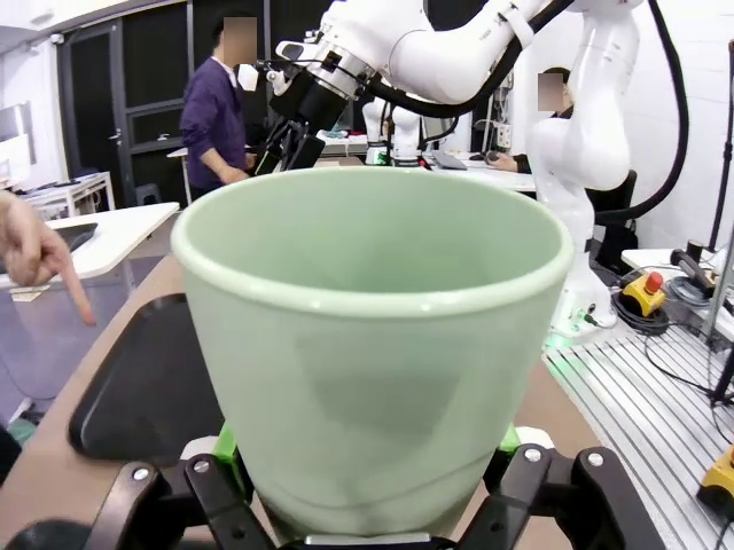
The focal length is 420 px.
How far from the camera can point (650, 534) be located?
0.061 metres

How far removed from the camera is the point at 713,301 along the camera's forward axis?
0.663 metres

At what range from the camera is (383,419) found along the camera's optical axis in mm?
66

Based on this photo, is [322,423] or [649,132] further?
[649,132]

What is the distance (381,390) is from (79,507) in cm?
37.7

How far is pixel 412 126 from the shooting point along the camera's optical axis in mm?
1753

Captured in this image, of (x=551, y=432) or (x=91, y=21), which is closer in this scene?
(x=551, y=432)

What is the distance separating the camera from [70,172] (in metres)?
3.952

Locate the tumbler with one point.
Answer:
[367, 345]

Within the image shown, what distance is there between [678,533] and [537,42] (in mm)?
4439

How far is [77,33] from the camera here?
10.958ft

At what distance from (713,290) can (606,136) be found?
1.730 feet

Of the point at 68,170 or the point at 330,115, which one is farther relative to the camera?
the point at 68,170

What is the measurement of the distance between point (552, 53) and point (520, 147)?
1.188 meters

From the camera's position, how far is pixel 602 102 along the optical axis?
0.569 m

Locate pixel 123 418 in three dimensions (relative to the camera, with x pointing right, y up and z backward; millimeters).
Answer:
(-259, -146, -375)

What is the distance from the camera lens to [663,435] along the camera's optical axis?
0.490m

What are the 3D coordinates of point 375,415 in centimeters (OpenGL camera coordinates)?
(0.2, -2.2, -6.5)
